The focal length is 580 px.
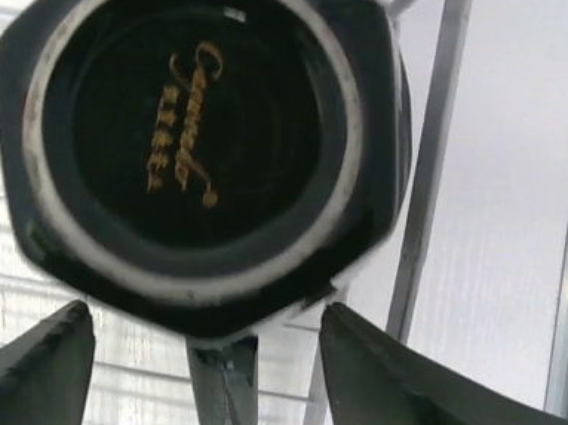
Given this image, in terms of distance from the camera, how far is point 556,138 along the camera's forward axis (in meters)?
0.246

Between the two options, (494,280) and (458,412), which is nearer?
(458,412)

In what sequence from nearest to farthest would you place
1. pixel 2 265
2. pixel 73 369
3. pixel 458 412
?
pixel 458 412 < pixel 73 369 < pixel 2 265

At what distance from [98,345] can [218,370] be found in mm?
122

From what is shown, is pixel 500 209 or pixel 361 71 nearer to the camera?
pixel 361 71

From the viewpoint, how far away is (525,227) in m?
0.247

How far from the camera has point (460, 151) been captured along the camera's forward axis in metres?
0.243

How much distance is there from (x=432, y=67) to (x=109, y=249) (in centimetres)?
18.9

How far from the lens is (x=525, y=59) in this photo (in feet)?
0.794

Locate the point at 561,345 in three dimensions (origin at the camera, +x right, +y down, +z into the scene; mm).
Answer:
(115, 56, 253)

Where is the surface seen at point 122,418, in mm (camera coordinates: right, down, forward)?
(-71, 91, 242)

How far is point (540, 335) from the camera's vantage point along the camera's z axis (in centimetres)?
25.1

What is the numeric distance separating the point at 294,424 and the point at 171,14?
0.205 meters

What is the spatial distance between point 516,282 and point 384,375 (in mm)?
169

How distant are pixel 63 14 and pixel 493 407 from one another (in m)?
0.082

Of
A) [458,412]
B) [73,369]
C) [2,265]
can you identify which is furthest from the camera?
[2,265]

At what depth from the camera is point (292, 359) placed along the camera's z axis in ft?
0.804

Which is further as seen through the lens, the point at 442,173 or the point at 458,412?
the point at 442,173

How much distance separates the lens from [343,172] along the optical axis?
3.24 inches

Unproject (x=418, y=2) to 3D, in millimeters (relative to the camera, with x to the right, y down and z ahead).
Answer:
(52, -82, 237)

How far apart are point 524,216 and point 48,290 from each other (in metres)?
0.200

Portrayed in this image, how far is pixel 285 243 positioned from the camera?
0.270 ft

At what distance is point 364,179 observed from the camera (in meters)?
0.084
